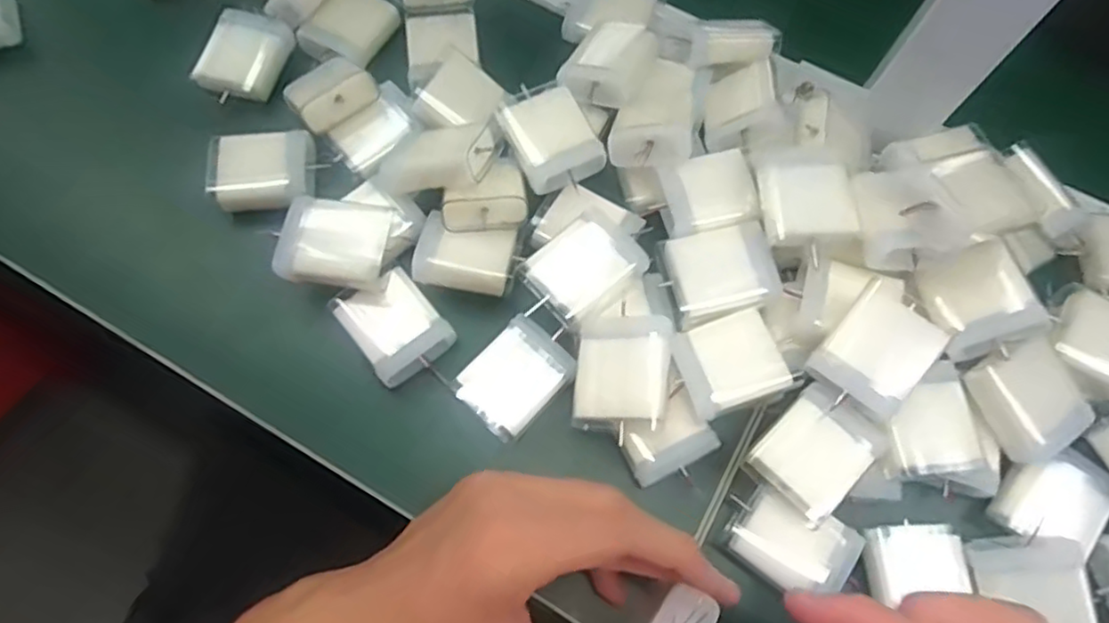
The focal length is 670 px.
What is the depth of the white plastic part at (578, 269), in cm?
32.6
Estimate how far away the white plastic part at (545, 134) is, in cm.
35.1
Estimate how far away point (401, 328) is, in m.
0.32
